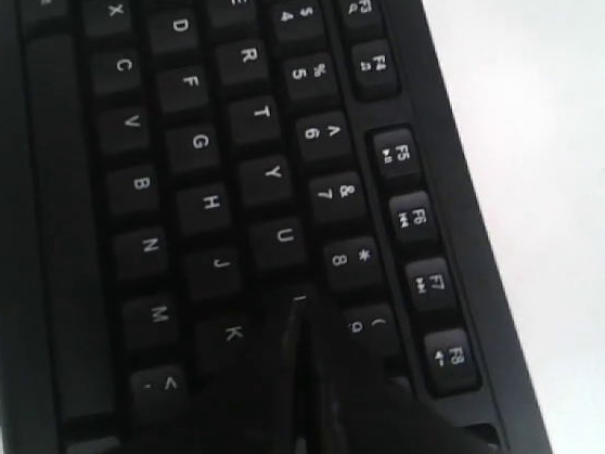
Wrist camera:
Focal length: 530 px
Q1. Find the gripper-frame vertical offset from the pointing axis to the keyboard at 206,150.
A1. Up 0.037 metres.

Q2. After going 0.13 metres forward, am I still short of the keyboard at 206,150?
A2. No.

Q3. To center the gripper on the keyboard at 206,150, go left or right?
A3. Left.

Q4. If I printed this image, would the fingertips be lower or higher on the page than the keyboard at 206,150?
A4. Lower.

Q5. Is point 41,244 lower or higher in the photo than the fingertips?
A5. Higher.

